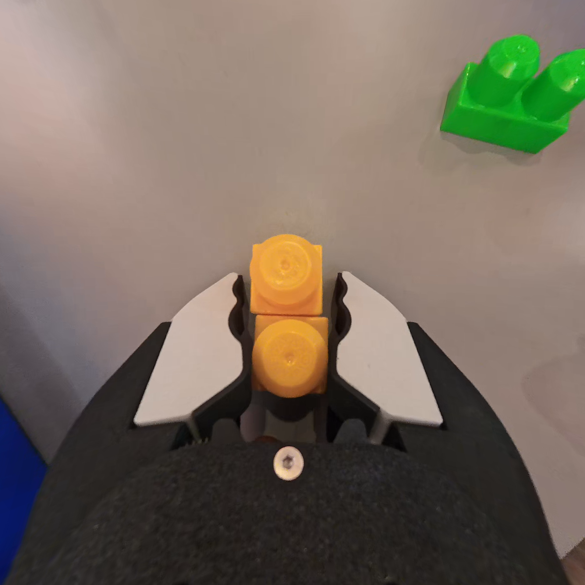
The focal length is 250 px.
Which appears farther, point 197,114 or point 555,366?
point 197,114

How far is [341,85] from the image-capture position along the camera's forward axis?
169 mm

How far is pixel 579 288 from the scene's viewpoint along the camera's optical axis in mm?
145

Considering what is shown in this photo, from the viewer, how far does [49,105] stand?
0.545 feet

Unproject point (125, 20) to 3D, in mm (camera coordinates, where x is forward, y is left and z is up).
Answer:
(177, 121, 196)

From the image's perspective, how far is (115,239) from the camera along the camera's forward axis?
0.151 m

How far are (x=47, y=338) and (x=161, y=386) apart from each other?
0.420ft

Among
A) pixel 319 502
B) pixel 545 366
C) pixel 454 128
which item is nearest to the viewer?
pixel 319 502

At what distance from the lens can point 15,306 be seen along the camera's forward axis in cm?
14.4

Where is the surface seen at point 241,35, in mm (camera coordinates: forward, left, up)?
(175, 36, 184)

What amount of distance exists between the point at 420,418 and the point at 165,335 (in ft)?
0.266

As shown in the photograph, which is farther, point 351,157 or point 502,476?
point 351,157

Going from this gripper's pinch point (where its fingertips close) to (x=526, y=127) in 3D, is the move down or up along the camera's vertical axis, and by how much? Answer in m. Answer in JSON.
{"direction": "up", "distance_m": 0.088}

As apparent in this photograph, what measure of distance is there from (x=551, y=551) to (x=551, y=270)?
163mm

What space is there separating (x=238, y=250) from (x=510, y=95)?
17.6 centimetres

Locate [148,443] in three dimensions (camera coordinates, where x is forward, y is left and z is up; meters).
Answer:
(0.056, 0.033, -0.034)

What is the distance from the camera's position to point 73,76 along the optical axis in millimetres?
170

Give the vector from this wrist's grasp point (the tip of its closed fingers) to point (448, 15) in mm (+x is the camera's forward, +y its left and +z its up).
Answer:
(34, -114, 190)

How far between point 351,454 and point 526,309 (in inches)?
6.17

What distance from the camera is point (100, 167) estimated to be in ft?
0.521

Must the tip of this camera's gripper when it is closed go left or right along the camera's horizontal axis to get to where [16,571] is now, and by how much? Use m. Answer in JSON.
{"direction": "left", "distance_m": 0.044}

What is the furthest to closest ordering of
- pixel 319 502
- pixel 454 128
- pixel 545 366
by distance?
pixel 454 128 > pixel 545 366 > pixel 319 502

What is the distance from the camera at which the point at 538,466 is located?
130 mm

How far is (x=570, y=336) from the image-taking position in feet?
0.460

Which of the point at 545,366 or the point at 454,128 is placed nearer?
the point at 545,366

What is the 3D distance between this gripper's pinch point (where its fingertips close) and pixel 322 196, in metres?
0.056

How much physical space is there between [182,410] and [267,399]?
0.265 ft
